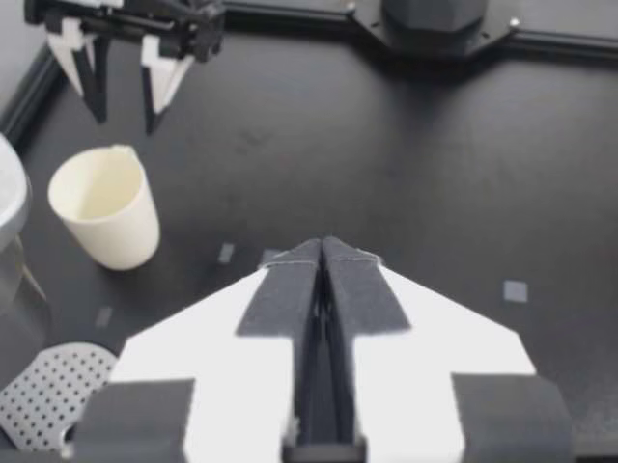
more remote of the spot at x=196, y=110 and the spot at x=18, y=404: The spot at x=196, y=110
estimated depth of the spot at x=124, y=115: 626 mm
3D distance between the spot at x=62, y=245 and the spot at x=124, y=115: 155 mm
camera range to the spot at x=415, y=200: 559 mm
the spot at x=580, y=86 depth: 638 mm
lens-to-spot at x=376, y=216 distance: 550 mm
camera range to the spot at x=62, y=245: 547 mm
